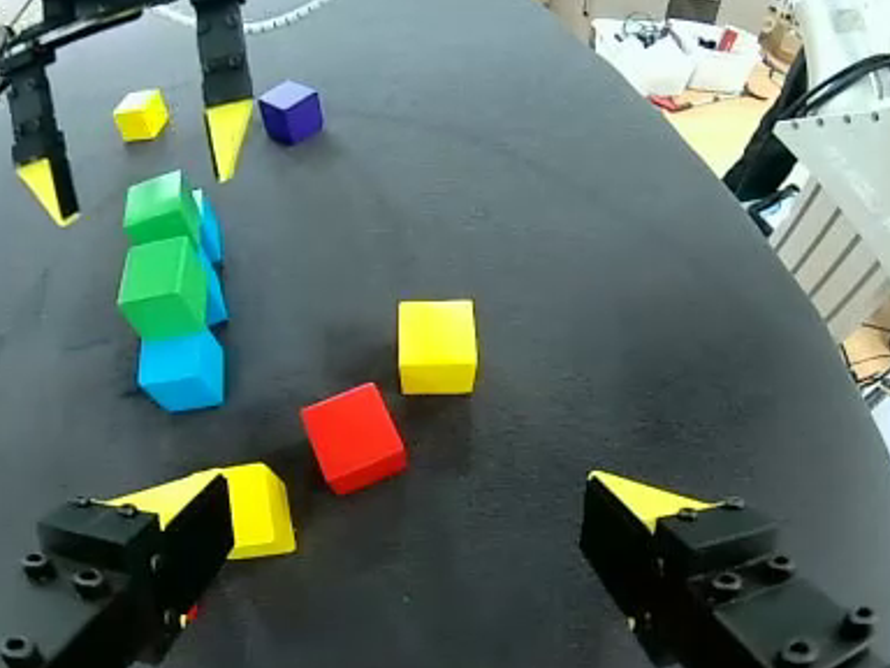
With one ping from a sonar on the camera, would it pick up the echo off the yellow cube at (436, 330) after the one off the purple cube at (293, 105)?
no
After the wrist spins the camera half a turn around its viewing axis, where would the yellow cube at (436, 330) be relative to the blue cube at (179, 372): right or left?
left
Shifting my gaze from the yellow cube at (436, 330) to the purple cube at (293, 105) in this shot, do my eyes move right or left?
left
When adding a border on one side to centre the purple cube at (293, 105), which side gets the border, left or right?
left
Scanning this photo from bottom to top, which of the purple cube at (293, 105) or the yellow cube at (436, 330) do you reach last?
the purple cube
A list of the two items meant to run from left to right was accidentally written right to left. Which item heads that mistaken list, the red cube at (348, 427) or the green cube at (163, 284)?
the red cube
